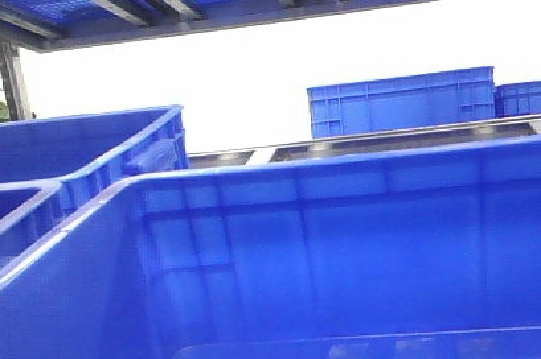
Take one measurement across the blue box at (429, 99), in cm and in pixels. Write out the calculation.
Actual size: about 41.6 cm
Endpoints: (311, 113), (494, 92)
Apparent size = sqrt((494 - 311)^2 + (113 - 92)^2) = 184 px
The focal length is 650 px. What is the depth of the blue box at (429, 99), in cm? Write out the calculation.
Depth = focal length * actual size / apparent size = 650 * 41.6 / 184 = 147.0 cm
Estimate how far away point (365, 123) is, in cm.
151.0
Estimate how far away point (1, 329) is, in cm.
34.9
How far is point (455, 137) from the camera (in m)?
1.142
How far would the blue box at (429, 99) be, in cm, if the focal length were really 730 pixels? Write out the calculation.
Depth = focal length * actual size / apparent size = 730 * 41.6 / 184 = 165.0 cm
